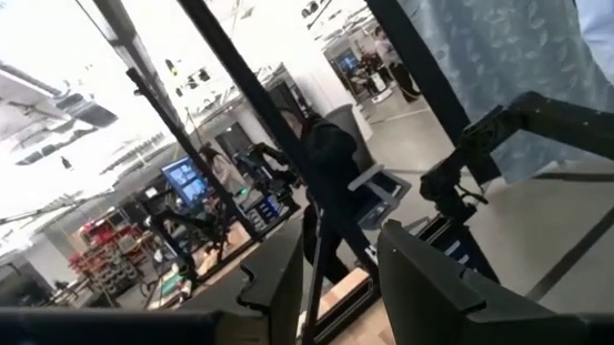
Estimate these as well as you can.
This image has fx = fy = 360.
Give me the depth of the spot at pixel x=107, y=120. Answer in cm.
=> Approx. 474 centimeters.
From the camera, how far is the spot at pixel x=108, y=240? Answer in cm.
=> Approx. 466 centimeters.
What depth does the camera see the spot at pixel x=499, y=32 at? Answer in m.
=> Approx. 2.10 meters.
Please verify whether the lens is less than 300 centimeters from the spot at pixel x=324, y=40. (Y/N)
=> N.
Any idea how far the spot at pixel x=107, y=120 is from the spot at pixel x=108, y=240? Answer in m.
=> Approx. 1.56 meters.
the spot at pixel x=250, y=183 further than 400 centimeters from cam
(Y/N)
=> N.
